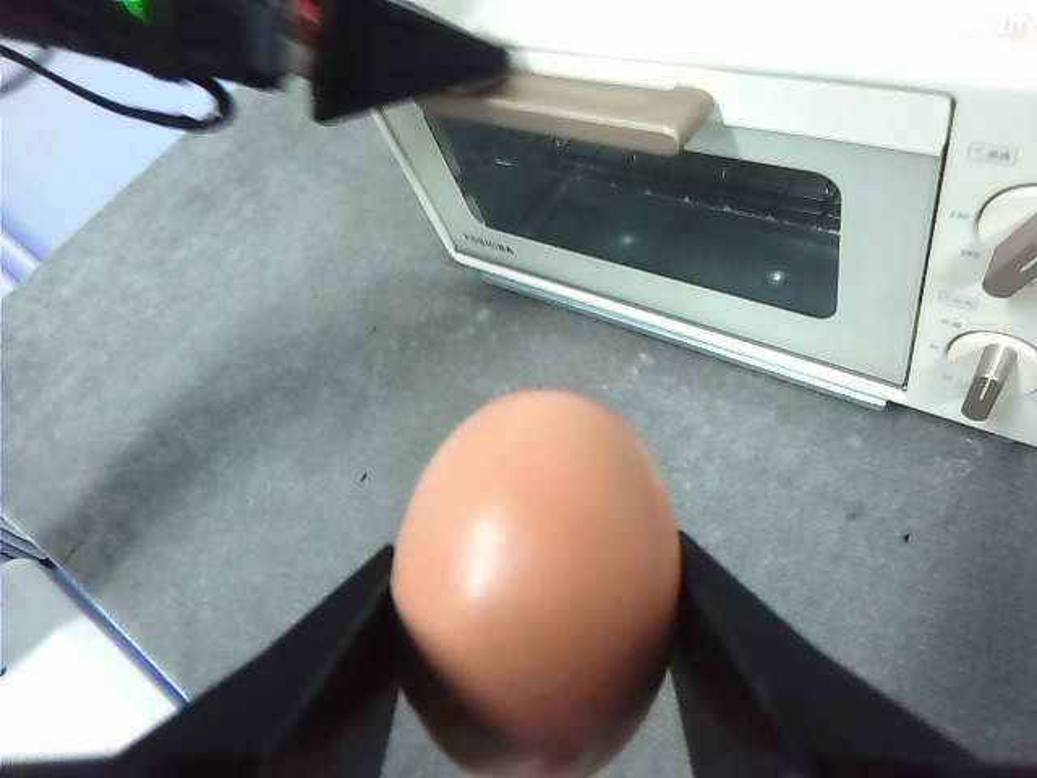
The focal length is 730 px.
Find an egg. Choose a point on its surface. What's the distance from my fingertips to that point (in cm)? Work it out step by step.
Where the fingertips would meet: pixel (537, 562), depth ≈ 12.3 cm
Egg: pixel (538, 558), depth ≈ 8.9 cm
Forward = object depth - fingertip depth = 8.9 - 12.3 = -3.4 cm
Right of the fingertips ≈ 0.0 cm
Down from the fingertips ≈ -0.9 cm
Straight-line distance = sqrt(forward^2 + right^2 + down^2) = sqrt((-3.4)^2 + 0.0^2 + (-0.9)^2) = 3.5 cm
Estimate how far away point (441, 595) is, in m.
0.092
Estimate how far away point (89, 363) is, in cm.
60.6
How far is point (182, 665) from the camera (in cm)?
42.0
